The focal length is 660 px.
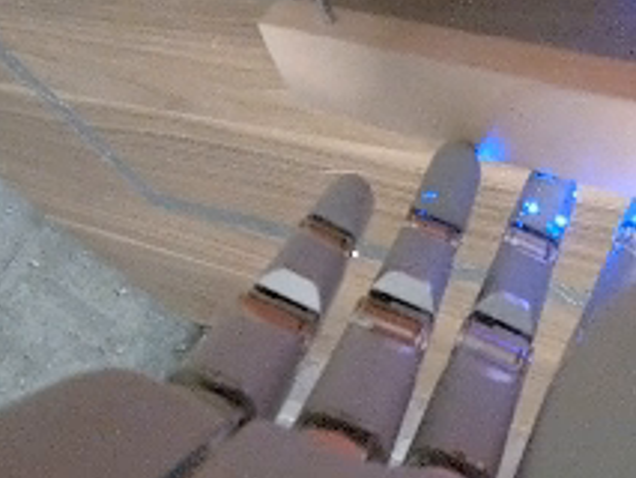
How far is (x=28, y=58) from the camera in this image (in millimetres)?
404

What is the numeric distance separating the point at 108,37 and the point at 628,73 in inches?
10.16

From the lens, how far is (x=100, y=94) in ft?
1.297

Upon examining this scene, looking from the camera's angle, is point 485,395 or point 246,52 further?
point 246,52

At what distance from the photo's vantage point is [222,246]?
20.22 inches

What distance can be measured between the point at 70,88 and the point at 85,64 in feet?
0.134

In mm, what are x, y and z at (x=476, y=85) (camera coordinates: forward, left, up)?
(146, -35, 31)

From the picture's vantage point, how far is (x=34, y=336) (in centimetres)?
70.1

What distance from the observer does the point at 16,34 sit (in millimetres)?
385

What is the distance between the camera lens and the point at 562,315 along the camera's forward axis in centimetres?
31.3

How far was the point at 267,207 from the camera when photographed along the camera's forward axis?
1.327 ft

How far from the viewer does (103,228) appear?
0.640m

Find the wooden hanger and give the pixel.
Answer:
(530, 49)

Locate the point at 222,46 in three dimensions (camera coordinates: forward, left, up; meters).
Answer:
(0.288, 0.032, 0.068)

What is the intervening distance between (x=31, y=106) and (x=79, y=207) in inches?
6.23

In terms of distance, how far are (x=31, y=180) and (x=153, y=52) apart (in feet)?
1.079
